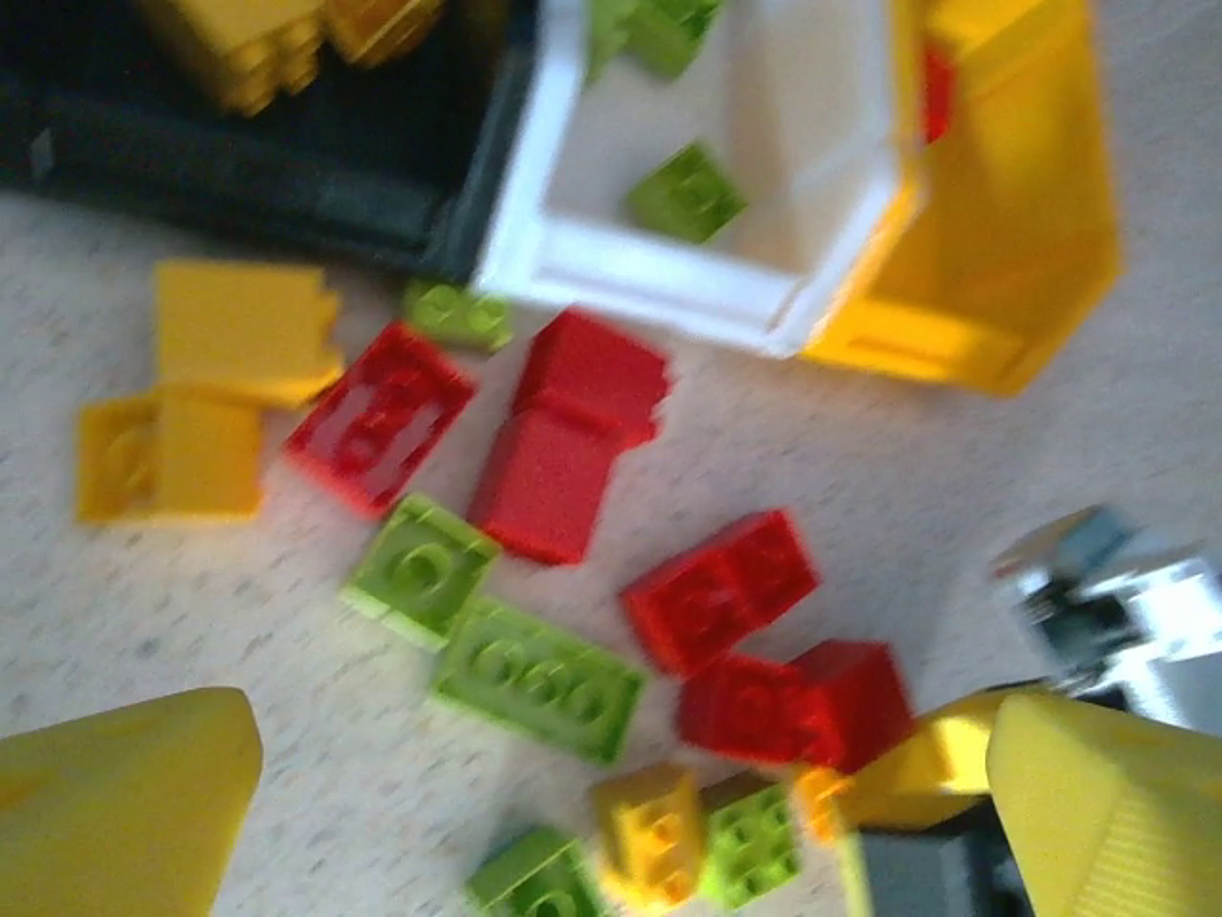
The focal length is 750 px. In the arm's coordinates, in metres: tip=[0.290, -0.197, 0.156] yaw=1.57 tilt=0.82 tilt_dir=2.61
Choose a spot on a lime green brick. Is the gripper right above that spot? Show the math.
Lime green brick: at (426, 562)
Going straight down, the gripper lands at: (391, 665)
Gap right in the image ≈ 0.004 m
Gap up in the image ≈ 0.029 m
Image right, in the arm's axes = (cos(yaw), sin(yaw)) = (cos(1.57), sin(1.57)) = (0.001, 1.000)
Image up, in the arm's axes = (-sin(yaw), cos(yaw)) = (-1.000, 0.001)
Move = gap right · image right + gap up · image up = 0.004 · (0.001, 1.000) + 0.029 · (-1.000, 0.001) = (-0.029, 0.004) m
Goal = tip + move = (0.290, -0.197) + (-0.029, 0.004) = (0.261, -0.193) m
Length of the move = √((-0.029)² + 0.004²) = 0.029 m
Lined up (within 0.02 m)? 0.029 ≥ 0.02, so no
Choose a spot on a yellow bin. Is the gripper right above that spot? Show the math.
Yellow bin: at (1007, 256)
Going straight down, the gripper lands at: (391, 665)
Gap right in the image ≈ 0.254 m
Gap up in the image ≈ 0.174 m
Image right, in the arm's axes = (cos(yaw), sin(yaw)) = (cos(1.57), sin(1.57)) = (0.001, 1.000)
Image up, in the arm's axes = (-sin(yaw), cos(yaw)) = (-1.000, 0.001)
Move = gap right · image right + gap up · image up = 0.254 · (0.001, 1.000) + 0.174 · (-1.000, 0.001) = (-0.174, 0.254) m
Goal = tip + move = (0.290, -0.197) + (-0.174, 0.254) = (0.116, 0.057) m
Length of the move = √((-0.174)² + 0.254²) = 0.308 m
Lined up (within 0.02 m)? 0.308 ≥ 0.02, so no
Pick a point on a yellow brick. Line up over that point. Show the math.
Yellow brick: at (243, 329)
Going straight down, the gripper lands at: (391, 665)
Gap right in the image ≈ -0.048 m
Gap up in the image ≈ 0.085 m
Image right, in the arm's axes = (cos(yaw), sin(yaw)) = (cos(1.57), sin(1.57)) = (0.001, 1.000)
Image up, in the arm's axes = (-sin(yaw), cos(yaw)) = (-1.000, 0.001)
Move = gap right · image right + gap up · image up = -0.048 · (0.001, 1.000) + 0.085 · (-1.000, 0.001) = (-0.085, -0.048) m
Goal = tip + move = (0.290, -0.197) + (-0.085, -0.048) = (0.205, -0.245) m
Length of the move = √((-0.085)² + (-0.048)²) = 0.098 m
Lined up to begin with (within 0.02 m)? 0.098 ≥ 0.02, so no
